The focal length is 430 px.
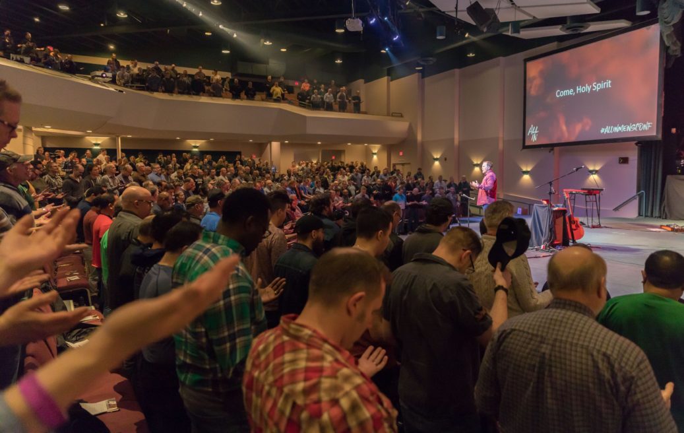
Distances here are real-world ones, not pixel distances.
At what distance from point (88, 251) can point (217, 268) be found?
5.60 metres

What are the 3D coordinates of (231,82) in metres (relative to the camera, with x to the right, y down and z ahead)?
(-4.72, -5.73, 18.36)

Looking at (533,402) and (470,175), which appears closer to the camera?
(533,402)

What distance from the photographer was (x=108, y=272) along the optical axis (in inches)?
134

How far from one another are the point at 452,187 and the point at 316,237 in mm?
12158

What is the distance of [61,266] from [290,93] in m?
17.2

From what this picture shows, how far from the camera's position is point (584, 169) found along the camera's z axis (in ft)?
46.8

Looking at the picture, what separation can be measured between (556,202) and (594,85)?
4.47 metres

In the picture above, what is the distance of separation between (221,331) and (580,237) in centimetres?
818

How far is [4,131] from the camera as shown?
186 centimetres

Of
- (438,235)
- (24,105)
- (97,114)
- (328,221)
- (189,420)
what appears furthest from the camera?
(97,114)

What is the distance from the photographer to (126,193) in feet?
12.0

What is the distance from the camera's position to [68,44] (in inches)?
734

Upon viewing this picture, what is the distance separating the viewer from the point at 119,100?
1348 cm

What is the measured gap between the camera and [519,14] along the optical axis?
1166 centimetres

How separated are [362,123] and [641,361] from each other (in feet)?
64.1

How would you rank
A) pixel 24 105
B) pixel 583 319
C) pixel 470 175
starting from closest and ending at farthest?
pixel 583 319
pixel 24 105
pixel 470 175

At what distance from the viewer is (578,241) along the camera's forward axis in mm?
8562

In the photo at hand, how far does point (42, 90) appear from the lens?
10727mm

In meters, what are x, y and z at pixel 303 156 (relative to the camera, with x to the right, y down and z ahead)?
(-2.23, -3.52, 24.98)

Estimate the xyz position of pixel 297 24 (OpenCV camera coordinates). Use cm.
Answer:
(-196, -849, 1898)

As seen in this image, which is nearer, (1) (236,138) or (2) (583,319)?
(2) (583,319)

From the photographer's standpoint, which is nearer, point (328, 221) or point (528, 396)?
point (528, 396)
